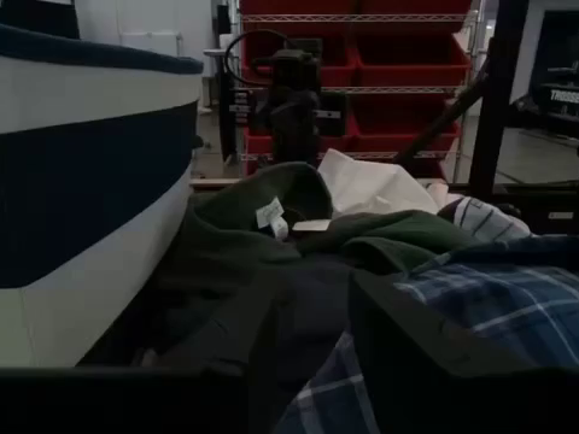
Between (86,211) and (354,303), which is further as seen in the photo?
(86,211)

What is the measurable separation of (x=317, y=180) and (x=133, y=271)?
23.4cm

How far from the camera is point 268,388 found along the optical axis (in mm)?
86

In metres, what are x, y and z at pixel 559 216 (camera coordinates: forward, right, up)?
(0.792, 0.541, 0.001)

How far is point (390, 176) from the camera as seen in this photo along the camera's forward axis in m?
0.606

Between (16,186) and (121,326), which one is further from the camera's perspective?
(121,326)

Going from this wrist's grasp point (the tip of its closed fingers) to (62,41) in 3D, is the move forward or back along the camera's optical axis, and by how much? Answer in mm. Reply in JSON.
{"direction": "forward", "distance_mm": 42}

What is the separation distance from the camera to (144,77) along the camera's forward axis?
0.212 metres

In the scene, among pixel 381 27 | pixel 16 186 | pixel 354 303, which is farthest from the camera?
pixel 381 27

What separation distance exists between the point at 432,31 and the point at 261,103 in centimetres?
192.6

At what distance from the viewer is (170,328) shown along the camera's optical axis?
0.271 meters

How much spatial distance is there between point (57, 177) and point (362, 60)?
2.221 m

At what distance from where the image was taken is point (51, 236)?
0.172 meters

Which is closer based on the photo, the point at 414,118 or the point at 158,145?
the point at 158,145

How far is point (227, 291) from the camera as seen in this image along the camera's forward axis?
0.270m

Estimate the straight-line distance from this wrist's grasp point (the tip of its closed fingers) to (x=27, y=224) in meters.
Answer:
0.127

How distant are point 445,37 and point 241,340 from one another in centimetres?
247.9

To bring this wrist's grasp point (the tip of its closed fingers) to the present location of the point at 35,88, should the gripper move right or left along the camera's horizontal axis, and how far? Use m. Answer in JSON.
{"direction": "left", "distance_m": 0.104}

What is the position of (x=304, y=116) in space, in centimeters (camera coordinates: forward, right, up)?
(54.7, 2.0, 14.0)

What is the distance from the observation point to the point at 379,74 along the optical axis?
208.0 centimetres

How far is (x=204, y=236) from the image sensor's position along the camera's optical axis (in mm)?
306

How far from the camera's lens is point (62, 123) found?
16.2 centimetres

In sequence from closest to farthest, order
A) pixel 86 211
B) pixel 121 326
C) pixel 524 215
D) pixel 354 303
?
pixel 354 303
pixel 86 211
pixel 121 326
pixel 524 215

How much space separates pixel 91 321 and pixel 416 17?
7.303ft

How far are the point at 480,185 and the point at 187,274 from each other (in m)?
0.666

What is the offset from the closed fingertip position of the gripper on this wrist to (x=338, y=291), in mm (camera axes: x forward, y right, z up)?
(159, 26, -31)

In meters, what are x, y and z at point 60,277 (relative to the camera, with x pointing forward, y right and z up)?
(0.184, -0.110, -0.029)
